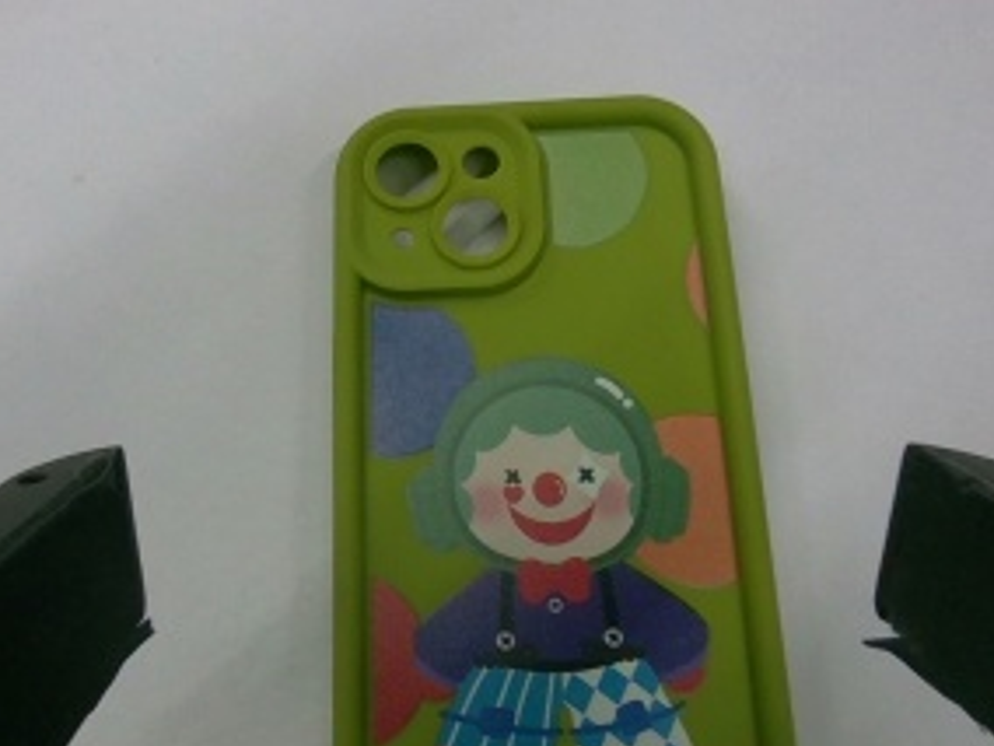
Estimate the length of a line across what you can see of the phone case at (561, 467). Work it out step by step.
Actual size ≈ 7.6 cm
Edges: (337, 467), (757, 467)
Apparent size = 757 - 337 = 420 px
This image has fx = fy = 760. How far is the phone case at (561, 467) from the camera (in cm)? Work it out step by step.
Depth = focal length × actual size / apparent size = 760 × 7.6 / 420 = 13.8 cm
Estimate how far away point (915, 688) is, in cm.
13.6
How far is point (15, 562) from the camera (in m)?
0.066
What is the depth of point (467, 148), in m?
0.154
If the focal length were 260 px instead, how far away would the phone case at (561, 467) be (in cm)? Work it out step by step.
Depth = focal length × actual size / apparent size = 260 × 7.6 / 420 = 4.7 cm
